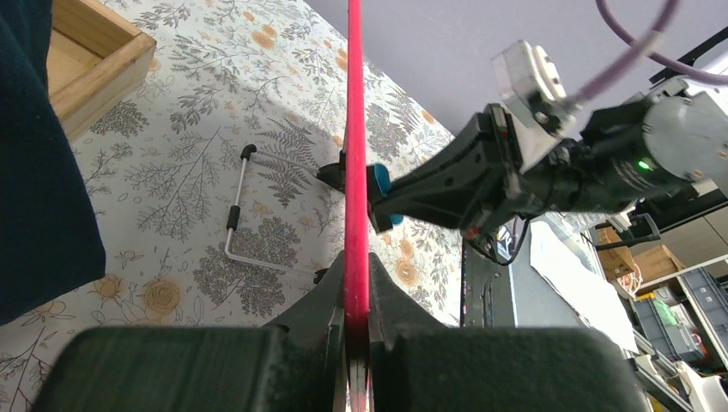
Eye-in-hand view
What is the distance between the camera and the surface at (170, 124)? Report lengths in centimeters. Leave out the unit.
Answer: 39.6
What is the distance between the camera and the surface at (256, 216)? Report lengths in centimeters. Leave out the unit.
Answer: 40.2
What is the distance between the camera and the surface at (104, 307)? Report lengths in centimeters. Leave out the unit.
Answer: 27.2
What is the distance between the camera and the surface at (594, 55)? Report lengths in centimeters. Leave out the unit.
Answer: 79.5
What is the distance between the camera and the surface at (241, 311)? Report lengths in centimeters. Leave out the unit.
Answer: 33.6
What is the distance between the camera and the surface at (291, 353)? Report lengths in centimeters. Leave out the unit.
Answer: 4.0
